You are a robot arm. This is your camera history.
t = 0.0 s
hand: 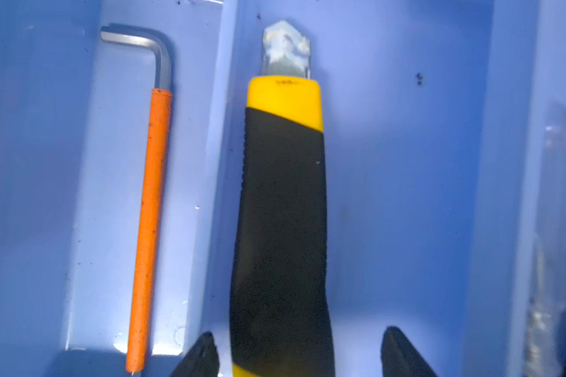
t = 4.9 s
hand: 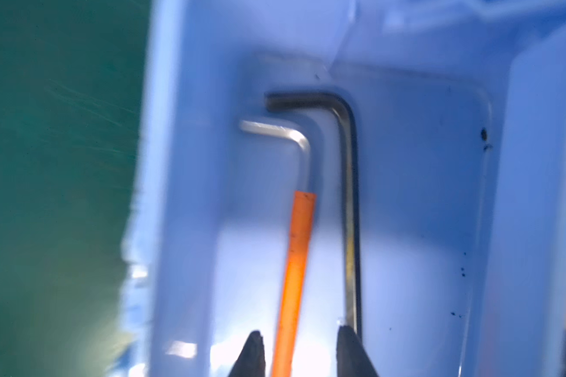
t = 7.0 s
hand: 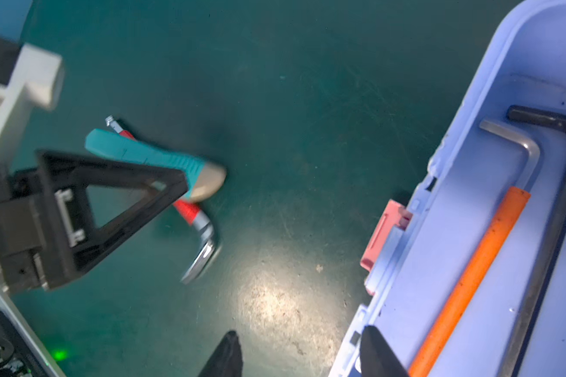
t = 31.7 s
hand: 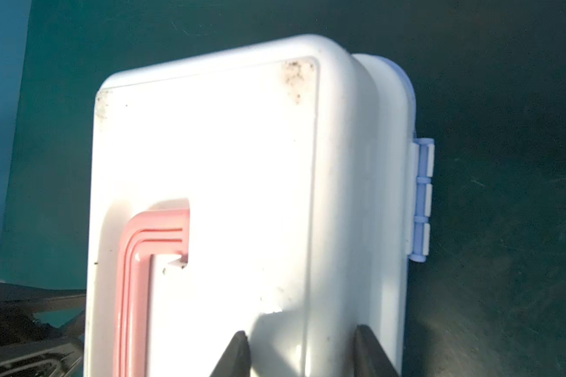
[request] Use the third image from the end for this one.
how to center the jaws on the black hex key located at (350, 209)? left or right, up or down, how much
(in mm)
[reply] right 32, then up 9
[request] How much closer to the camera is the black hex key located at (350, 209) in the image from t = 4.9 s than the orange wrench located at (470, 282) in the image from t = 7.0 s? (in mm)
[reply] 28
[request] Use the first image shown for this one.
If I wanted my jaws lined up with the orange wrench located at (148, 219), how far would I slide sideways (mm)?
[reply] left 84
